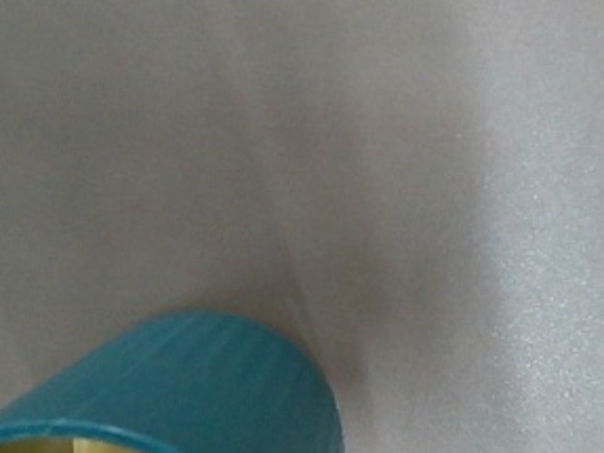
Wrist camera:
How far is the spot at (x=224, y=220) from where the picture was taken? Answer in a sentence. From the viewpoint of this photo, the spot at (x=224, y=220) is 20.9 centimeters away.
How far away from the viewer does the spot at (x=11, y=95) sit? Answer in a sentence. The spot at (x=11, y=95) appears at a camera distance of 21.2 centimeters.
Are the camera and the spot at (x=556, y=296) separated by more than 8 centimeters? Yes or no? Yes
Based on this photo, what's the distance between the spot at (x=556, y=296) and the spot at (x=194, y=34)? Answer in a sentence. A straight line from the spot at (x=556, y=296) to the spot at (x=194, y=34) would be 11.1 centimeters long.
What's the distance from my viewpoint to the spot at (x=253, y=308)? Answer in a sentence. Relative to the camera, the spot at (x=253, y=308) sits at a depth of 21.1 centimeters.
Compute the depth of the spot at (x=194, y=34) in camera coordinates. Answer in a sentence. From where the picture was taken, the spot at (x=194, y=34) is about 20.5 centimeters away.
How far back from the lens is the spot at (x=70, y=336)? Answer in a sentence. The spot at (x=70, y=336) has a depth from the camera of 21.7 centimeters.
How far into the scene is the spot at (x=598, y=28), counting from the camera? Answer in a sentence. The camera is separated from the spot at (x=598, y=28) by 19.4 centimeters.
